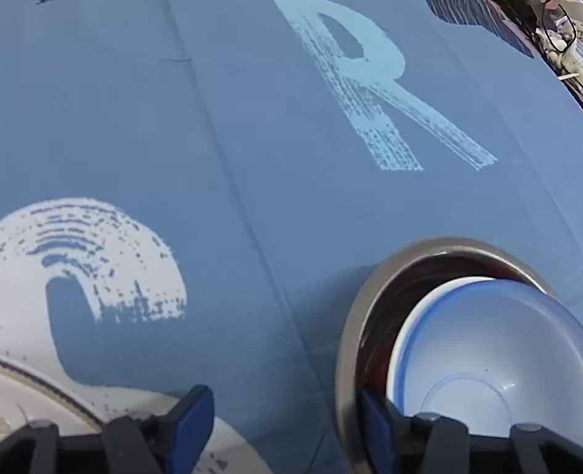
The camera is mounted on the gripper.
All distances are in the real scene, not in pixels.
The vector from the spot at pixel <87, 140> to the spot at pixel <537, 46> has a length of 84.2 cm.
The straight-line distance between the spot at pixel <548, 142> and the spot at pixel <62, 122> is 39.5 cm.
In the depth comparison of the spot at pixel <315, 114> and the spot at pixel <548, 142>, the closer one is the spot at pixel <315, 114>.
From the camera's viewpoint, the closer of the spot at pixel <87, 140> and the spot at pixel <12, 403> is the spot at pixel <12, 403>.
The spot at pixel <243, 66> is at a depth of 28.8 cm.
The spot at pixel <62, 122> has a depth from the camera of 22.2 cm.
